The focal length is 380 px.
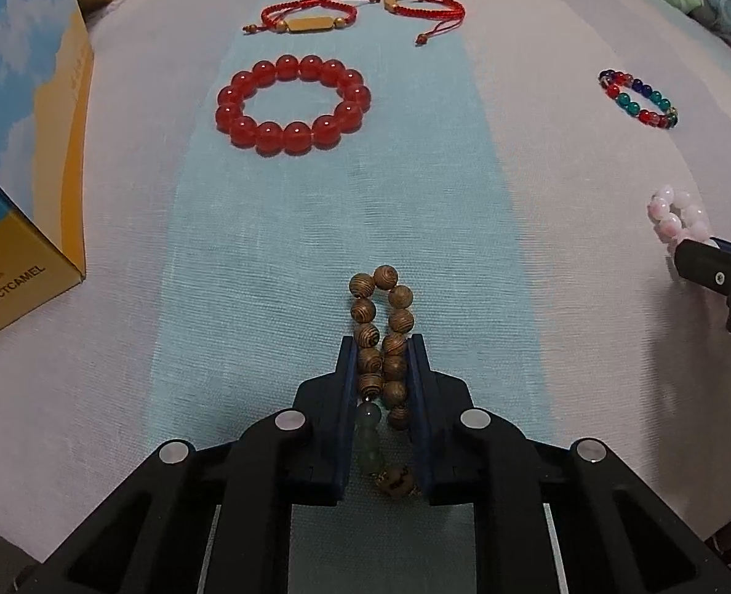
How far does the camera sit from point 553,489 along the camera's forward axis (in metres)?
0.063

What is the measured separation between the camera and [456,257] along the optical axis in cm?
13.9

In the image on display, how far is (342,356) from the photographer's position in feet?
0.355

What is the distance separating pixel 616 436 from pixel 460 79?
192 millimetres

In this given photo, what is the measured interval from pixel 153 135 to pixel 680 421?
0.934 feet

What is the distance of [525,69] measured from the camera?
0.190 meters

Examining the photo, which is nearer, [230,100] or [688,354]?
[688,354]

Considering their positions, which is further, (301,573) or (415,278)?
(415,278)

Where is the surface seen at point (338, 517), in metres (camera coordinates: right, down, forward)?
(-0.009, 0.070, 0.105)

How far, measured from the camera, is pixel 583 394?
0.120 m

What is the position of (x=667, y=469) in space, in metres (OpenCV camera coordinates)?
(0.122, 0.076, 0.107)

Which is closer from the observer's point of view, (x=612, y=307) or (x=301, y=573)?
(x=301, y=573)

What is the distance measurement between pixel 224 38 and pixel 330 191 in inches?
6.19

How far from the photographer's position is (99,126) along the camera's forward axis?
6.54 inches

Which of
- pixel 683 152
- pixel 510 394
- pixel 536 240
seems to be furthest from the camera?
pixel 683 152

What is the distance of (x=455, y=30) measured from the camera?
8.06 inches

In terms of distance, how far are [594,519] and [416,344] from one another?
0.236 ft

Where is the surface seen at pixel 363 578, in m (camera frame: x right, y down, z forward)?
(-0.002, 0.091, 0.097)

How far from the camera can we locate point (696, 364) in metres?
0.123

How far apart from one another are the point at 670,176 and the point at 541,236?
0.120m

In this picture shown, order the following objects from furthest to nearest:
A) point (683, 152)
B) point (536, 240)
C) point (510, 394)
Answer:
point (683, 152), point (536, 240), point (510, 394)

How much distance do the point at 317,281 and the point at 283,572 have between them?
0.326 feet

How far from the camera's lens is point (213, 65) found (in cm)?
18.2
